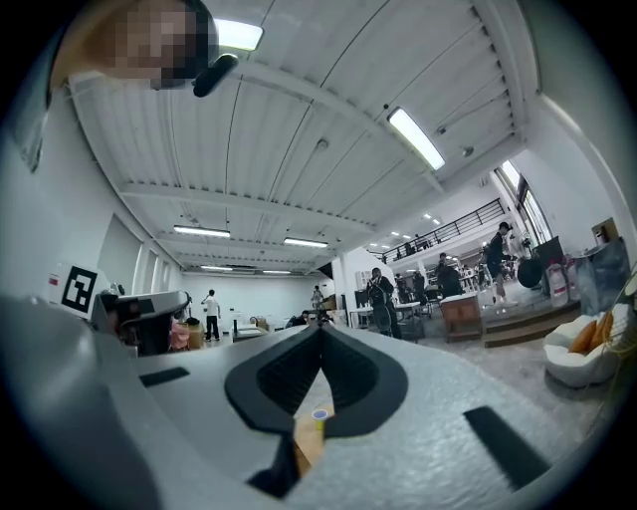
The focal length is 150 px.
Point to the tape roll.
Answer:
(319, 417)

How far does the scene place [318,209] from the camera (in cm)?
303.0

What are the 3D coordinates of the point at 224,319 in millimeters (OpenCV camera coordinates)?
(-3607, 2615, 4740)

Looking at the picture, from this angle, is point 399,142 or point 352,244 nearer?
point 399,142

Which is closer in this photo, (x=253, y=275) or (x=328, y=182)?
(x=328, y=182)

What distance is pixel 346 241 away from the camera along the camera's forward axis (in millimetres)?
4776

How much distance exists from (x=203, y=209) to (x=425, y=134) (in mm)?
3729

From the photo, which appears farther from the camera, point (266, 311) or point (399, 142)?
point (266, 311)

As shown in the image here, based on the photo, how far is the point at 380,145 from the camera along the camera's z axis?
170.8 cm

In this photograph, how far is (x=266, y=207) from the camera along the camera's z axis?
99.05 inches

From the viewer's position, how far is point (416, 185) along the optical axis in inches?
97.58

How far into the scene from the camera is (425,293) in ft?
10.314

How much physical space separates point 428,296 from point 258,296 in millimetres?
5709

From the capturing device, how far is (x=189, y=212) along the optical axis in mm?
2438

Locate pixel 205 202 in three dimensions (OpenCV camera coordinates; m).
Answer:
(-1.886, -0.775, 2.032)

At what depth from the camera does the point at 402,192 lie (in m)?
2.672

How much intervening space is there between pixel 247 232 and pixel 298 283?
137.19 inches

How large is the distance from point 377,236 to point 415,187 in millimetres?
1678
